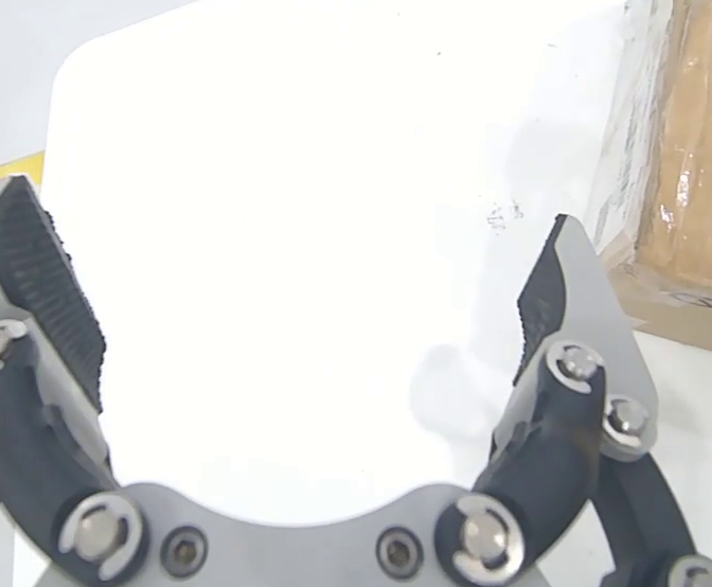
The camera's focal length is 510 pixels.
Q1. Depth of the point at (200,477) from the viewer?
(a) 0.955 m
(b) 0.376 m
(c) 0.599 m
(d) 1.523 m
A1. (b) 0.376 m

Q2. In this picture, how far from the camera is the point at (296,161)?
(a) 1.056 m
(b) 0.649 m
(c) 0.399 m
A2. (c) 0.399 m

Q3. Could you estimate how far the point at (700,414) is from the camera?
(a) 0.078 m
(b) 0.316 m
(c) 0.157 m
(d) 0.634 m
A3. (b) 0.316 m

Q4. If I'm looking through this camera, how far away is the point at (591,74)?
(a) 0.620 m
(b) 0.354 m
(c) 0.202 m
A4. (b) 0.354 m

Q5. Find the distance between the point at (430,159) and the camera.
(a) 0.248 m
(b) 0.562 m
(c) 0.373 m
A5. (c) 0.373 m

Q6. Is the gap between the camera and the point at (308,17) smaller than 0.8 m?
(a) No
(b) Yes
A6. (b) Yes

